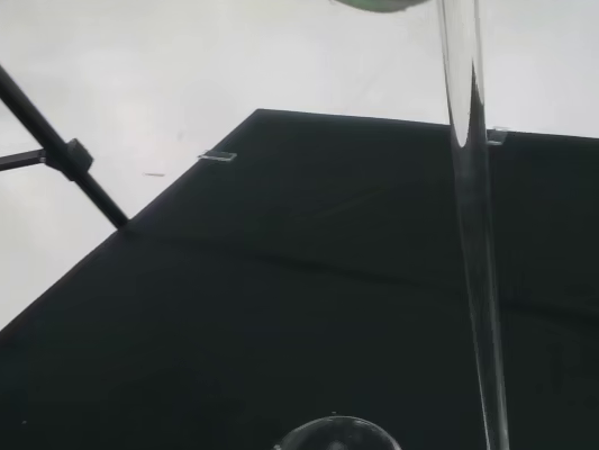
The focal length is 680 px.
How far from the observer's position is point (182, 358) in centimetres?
57.1

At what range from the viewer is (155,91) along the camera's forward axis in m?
2.939

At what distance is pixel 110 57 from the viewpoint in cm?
335.2

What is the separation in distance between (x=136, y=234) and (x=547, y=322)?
0.424 m

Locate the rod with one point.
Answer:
(475,244)

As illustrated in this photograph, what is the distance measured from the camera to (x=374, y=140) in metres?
0.880

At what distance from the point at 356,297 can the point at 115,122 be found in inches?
90.19

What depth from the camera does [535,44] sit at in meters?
2.741

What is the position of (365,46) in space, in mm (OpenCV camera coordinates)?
(307, -826, 3185)

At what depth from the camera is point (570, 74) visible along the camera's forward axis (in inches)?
96.83

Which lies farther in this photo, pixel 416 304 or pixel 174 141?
pixel 174 141

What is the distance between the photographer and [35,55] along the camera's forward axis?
3.492m

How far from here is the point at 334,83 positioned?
284.0 cm

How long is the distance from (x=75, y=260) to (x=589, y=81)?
1.805m

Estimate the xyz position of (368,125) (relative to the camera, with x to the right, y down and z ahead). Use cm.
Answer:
(9.2, -13.3, 91.5)

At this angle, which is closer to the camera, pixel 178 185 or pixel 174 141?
pixel 178 185

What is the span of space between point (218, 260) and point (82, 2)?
4.031m

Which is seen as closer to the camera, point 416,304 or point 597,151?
point 416,304
